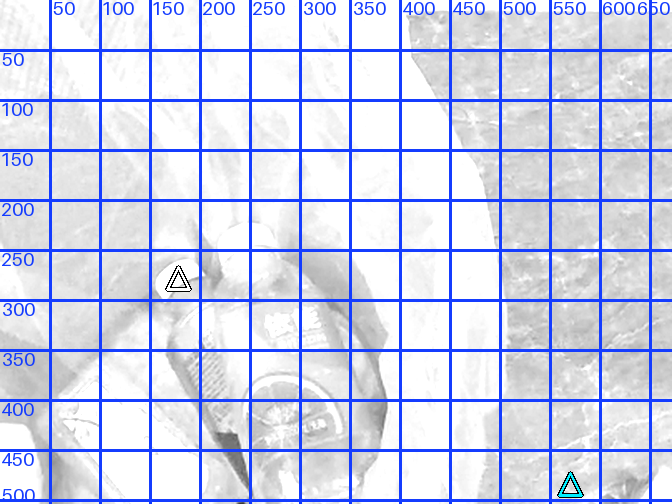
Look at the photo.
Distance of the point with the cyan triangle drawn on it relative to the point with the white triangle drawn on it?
26.5 centimeters.
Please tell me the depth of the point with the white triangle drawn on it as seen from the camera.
40.9 centimeters.
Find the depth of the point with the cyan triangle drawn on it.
38.4 centimeters.
